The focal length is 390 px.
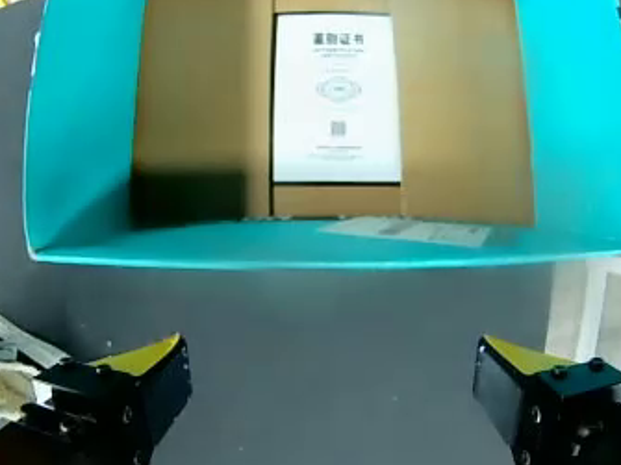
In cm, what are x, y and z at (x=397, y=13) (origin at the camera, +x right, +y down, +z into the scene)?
(8.2, -21.0, 32.8)

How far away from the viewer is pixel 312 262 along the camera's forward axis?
19.5cm

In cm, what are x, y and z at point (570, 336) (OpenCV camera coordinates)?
(86.8, 36.8, 108.2)

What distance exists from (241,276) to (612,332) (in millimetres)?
1380

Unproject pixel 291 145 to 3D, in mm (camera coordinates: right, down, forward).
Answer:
(-17, -78, 345)

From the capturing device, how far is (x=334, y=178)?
13.59 inches

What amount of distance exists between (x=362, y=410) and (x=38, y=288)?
0.383 m

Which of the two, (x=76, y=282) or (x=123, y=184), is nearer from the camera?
(x=123, y=184)

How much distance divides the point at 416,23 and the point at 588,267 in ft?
3.738

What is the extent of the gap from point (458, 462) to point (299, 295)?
0.880 feet

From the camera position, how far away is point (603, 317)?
1.063 metres

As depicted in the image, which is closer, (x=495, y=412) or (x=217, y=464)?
(x=495, y=412)

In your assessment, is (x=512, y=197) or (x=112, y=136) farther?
(x=512, y=197)

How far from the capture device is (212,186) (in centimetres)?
34.9

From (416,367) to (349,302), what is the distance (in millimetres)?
95

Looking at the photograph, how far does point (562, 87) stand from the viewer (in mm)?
265

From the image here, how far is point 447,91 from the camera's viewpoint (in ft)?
1.090

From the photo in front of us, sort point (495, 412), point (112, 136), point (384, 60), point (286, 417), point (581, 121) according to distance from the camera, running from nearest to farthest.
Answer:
point (495, 412) → point (581, 121) → point (112, 136) → point (384, 60) → point (286, 417)

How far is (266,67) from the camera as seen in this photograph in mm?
340

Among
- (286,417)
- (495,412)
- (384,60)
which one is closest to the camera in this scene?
(495,412)

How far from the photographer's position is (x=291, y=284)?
35.5 cm

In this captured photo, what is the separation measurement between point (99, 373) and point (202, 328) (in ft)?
0.951

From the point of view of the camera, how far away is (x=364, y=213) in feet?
1.134
